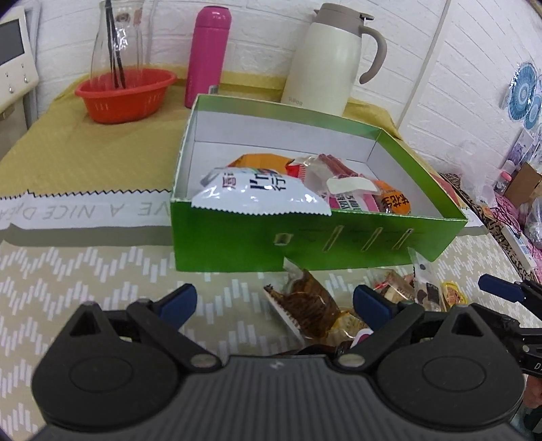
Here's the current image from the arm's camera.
[INFO] the spot at pixel (459, 167) camera depth: 31.4 inches.
[INFO] the spot at pixel (87, 226) depth estimate: 7.1 inches.
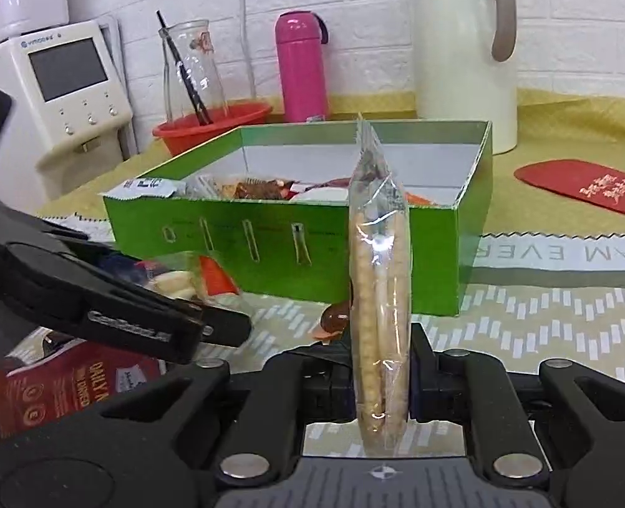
[INFO] the spot at pixel (43, 259) camera depth: 6.5 inches.
[INFO] the spot at pixel (70, 97) depth estimate: 28.3 inches.
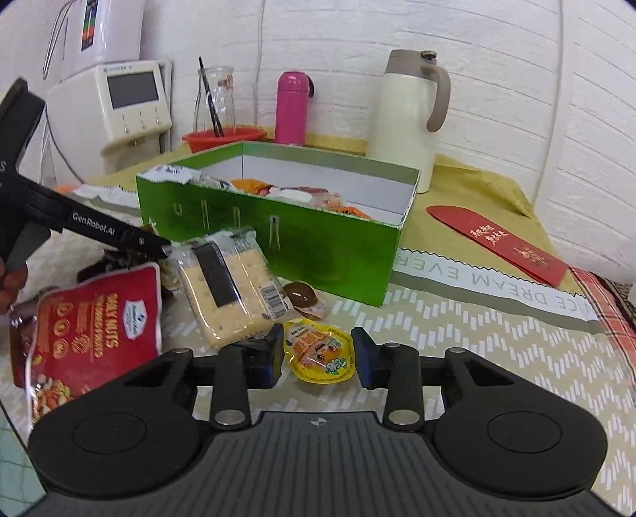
[INFO] the spot at pixel (190, 335) camera depth: 7.4 inches.
[INFO] the spot at pixel (375, 52) depth estimate: 19.7 inches.
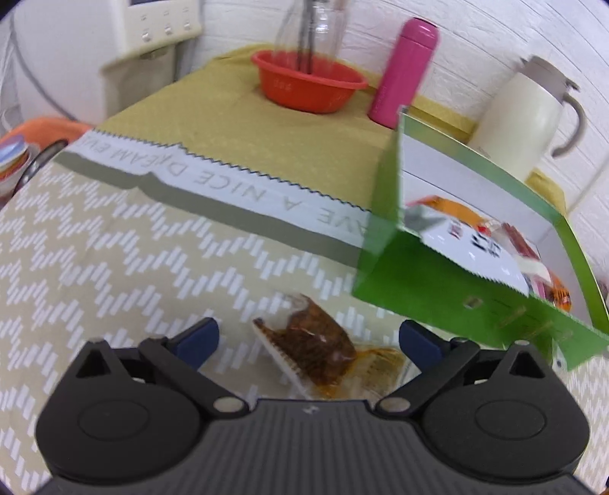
[INFO] the spot at pixel (426, 131) camera depth: 11.3 inches.
[INFO] the spot at pixel (88, 179) depth estimate: 7.6 inches.
